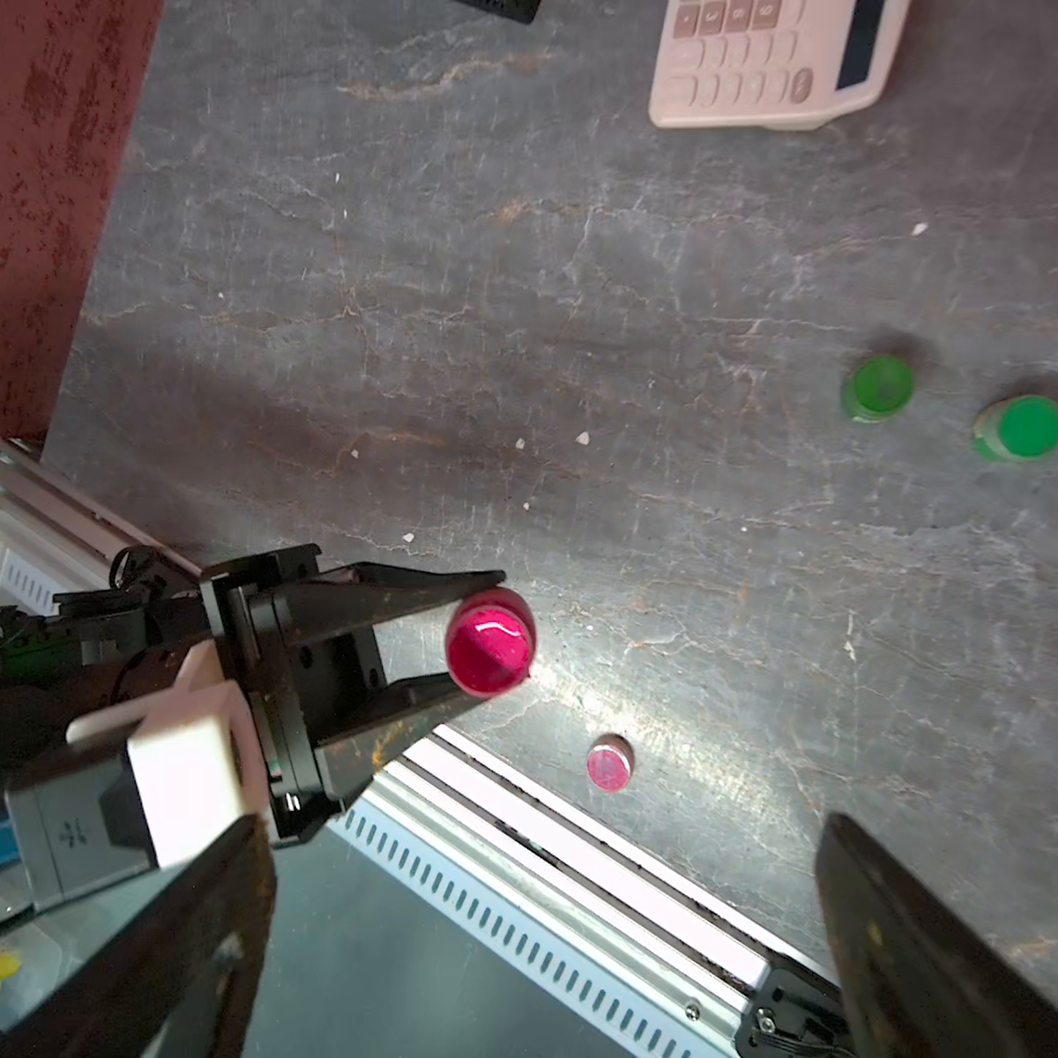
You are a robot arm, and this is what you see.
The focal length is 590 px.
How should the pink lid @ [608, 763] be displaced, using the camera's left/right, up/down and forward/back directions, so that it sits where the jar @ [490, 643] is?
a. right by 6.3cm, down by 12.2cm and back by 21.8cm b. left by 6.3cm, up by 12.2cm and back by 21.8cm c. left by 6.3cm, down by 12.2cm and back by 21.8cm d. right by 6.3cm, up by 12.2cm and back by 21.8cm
b
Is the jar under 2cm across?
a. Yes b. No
b
